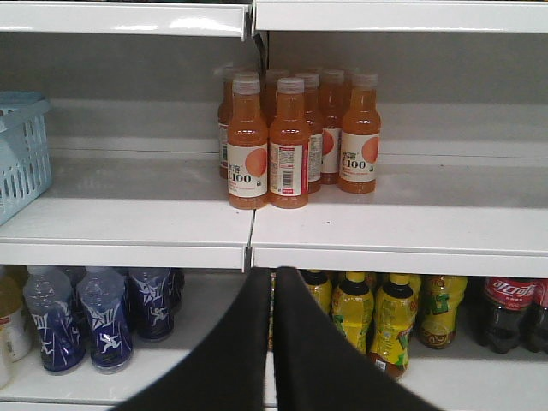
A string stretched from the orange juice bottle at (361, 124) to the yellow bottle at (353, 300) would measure 28 centimetres.
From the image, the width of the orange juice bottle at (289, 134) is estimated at 6 centimetres.
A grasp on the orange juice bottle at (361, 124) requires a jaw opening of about 6 centimetres.
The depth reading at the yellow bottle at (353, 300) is 67 centimetres.
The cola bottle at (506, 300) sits 74 centimetres from the camera.
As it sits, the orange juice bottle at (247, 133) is 19 centimetres tall.
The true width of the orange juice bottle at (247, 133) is 6 centimetres.
